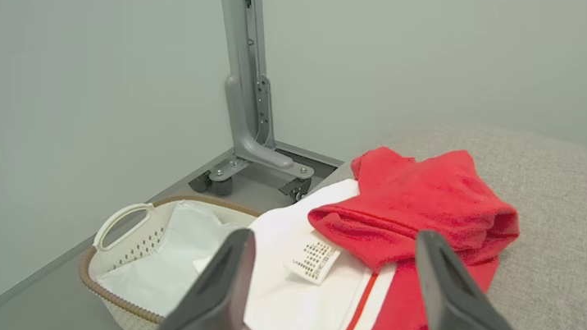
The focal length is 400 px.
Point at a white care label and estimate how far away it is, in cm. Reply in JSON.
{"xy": [313, 252], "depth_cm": 22.2}
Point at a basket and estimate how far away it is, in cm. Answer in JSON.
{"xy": [135, 244], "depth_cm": 66.2}
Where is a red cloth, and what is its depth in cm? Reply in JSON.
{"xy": [430, 194], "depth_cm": 23.3}
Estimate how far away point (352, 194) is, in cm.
27.3
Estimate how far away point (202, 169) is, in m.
0.89
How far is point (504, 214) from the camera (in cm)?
24.1
